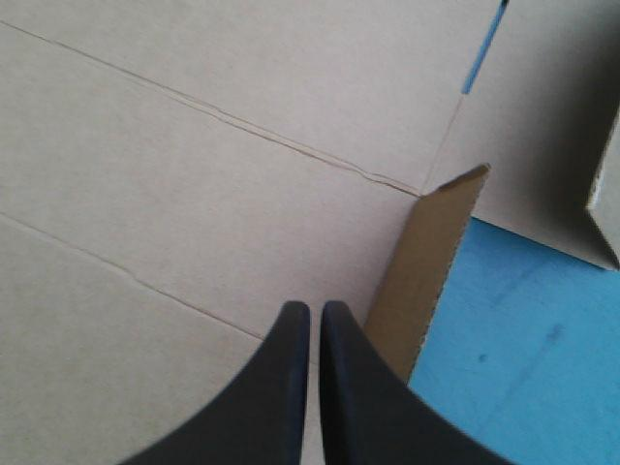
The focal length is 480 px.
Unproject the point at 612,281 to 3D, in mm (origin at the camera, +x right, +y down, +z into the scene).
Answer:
(152, 36, 242)

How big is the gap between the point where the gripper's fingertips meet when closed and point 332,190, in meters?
0.14

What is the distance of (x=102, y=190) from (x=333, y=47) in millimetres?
152

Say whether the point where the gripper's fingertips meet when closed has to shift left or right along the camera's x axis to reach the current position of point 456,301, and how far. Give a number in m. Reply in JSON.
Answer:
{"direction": "right", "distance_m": 0.074}

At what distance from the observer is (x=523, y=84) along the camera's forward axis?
0.851 ft

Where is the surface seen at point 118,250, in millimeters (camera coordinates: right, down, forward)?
(-103, 22, 261)

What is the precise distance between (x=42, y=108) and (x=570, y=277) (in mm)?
302

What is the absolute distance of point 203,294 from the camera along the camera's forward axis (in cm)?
25.4

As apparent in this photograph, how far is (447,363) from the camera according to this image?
24.1 centimetres

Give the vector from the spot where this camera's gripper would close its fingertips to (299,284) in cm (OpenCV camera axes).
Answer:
(-0.6, 0.7, 12.9)

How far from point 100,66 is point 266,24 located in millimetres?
100

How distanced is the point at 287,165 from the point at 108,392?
151 millimetres

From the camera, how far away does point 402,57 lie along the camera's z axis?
0.875 feet

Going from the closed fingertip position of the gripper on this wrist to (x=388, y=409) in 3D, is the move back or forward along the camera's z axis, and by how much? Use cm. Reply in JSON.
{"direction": "back", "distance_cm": 4.8}

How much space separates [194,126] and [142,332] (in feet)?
0.38

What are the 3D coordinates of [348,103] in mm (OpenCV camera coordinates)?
(22, -59, 265)

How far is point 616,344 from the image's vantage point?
9.36 inches

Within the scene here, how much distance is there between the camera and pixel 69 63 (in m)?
0.28

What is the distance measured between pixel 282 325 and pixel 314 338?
0.047 ft

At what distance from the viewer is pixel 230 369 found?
24.7cm

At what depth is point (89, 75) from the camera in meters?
0.28

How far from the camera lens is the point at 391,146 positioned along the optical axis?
0.850ft
